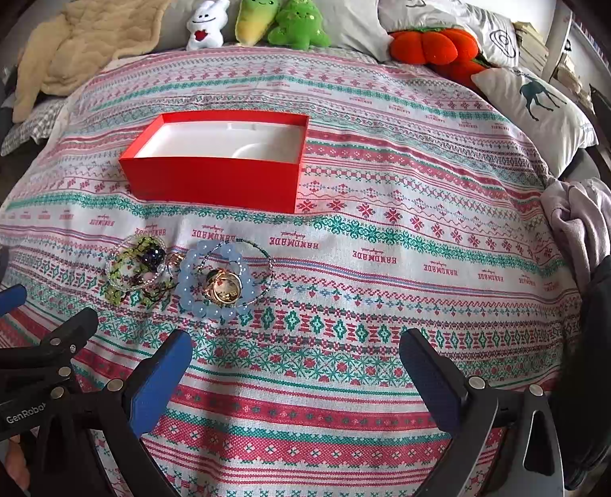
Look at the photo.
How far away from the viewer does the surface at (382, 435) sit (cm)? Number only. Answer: 12.8
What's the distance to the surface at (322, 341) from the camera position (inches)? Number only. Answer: 6.4
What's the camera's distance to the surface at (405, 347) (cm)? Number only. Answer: 9.8
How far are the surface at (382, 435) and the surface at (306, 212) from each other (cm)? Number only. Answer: 19.9
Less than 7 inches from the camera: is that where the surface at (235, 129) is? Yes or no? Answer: No
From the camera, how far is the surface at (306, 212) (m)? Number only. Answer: 0.231
